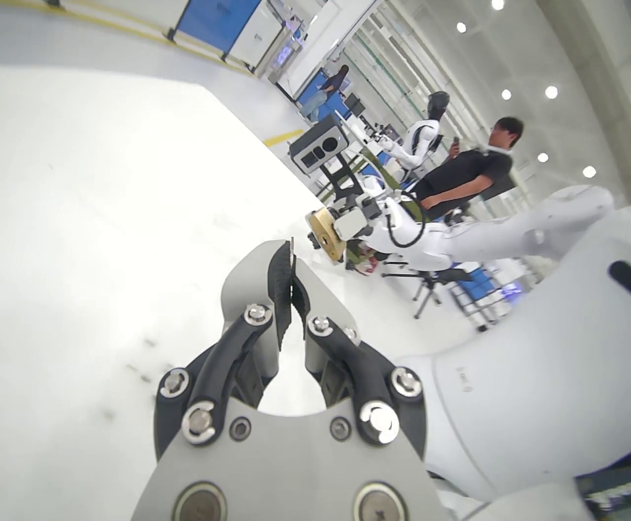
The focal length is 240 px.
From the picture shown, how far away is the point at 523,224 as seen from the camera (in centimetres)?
44.2

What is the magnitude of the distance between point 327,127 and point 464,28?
579.3 cm

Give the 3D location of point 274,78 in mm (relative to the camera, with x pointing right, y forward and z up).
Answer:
(-499, 4785, 3862)

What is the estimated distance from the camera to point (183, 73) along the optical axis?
7.464 ft

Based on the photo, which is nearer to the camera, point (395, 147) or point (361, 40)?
point (395, 147)

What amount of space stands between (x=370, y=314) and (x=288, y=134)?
10.256ft

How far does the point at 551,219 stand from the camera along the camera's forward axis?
0.397 metres

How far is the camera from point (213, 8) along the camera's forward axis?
2.615m

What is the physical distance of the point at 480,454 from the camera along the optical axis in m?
0.284

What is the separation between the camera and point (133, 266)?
22.2 centimetres

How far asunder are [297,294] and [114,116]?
0.409 meters

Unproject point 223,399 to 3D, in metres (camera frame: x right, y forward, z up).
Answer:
(-0.021, 0.065, -0.038)

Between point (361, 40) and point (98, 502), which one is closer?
point (98, 502)

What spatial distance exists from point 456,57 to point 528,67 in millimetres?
1265

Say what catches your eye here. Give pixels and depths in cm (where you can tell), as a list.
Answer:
- table [99,173]: 25.3 cm
- round ceiling lamps [552,93]

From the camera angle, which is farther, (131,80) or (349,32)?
(349,32)

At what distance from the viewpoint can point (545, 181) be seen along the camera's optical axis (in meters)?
4.412

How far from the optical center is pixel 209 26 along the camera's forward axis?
284.1 centimetres
